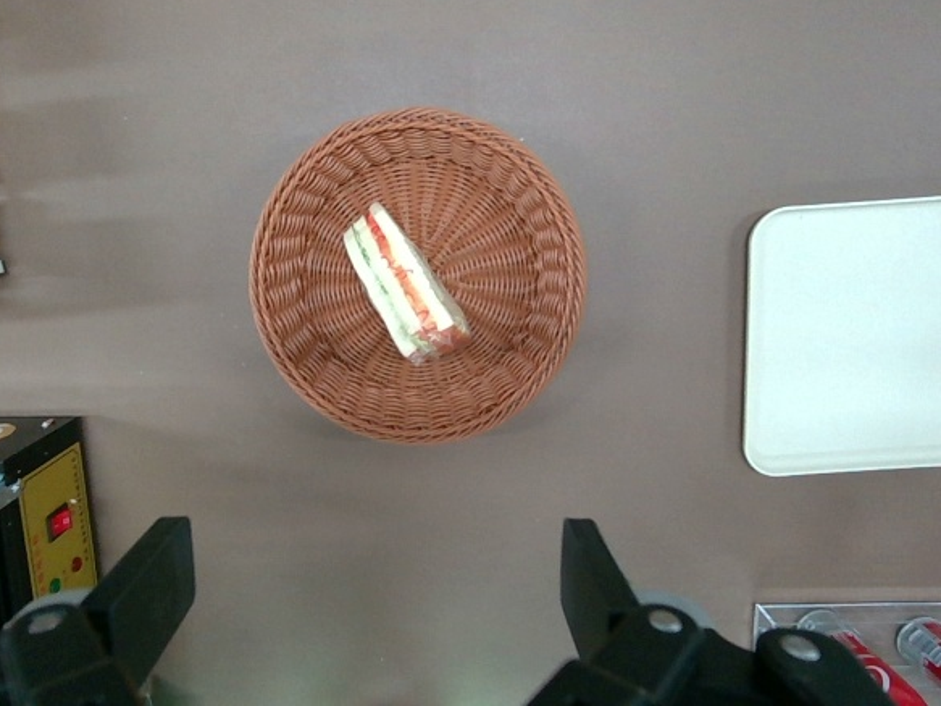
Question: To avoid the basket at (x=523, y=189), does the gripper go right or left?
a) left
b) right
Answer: a) left

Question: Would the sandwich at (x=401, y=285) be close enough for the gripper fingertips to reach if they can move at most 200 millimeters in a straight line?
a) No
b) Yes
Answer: a) No

